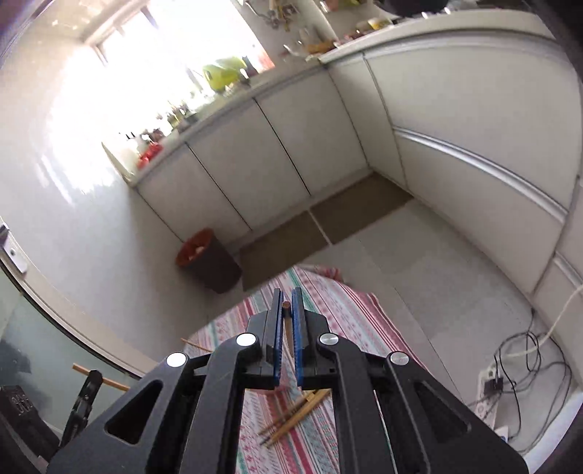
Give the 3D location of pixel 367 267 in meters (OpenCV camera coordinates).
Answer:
(0.323, 0.108, 0.868)

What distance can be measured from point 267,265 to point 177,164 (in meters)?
0.72

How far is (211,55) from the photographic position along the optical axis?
45.66 inches

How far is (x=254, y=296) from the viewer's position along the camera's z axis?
2.185ft

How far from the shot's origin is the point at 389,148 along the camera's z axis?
873 mm

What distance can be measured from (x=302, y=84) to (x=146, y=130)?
3.950 feet

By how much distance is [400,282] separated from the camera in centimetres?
74.6

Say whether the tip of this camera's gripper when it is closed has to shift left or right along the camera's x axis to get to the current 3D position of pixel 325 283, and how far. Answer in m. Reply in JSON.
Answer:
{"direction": "right", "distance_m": 0.101}

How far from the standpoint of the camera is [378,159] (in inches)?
42.14

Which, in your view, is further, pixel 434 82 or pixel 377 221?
pixel 377 221

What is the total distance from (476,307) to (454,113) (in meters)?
0.59

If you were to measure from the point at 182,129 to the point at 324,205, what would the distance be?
1015 millimetres

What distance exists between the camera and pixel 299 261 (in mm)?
1096

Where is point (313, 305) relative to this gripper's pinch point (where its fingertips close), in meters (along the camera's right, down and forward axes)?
(0.064, 0.130, 0.431)

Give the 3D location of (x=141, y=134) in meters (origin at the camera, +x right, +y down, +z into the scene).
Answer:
(-1.097, -0.799, 1.285)

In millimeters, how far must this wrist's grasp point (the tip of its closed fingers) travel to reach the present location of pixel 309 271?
545

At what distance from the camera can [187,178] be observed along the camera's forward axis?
42.14 inches

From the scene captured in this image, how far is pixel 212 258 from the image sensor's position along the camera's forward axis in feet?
3.54

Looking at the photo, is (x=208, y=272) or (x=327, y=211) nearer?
(x=208, y=272)

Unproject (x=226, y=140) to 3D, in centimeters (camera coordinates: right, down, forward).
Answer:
(-30.8, -49.8, 101.1)

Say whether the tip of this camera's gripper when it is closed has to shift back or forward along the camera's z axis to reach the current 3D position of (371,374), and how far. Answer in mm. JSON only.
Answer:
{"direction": "back", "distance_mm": 66}

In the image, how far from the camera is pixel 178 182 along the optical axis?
42.02 inches

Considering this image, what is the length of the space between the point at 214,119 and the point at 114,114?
2.957ft

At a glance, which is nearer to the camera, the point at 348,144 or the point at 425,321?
the point at 425,321

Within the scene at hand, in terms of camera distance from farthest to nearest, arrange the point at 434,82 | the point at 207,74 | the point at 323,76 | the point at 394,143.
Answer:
the point at 207,74 → the point at 323,76 → the point at 394,143 → the point at 434,82

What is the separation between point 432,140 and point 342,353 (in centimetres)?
74.7

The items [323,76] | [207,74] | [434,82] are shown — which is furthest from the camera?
[207,74]
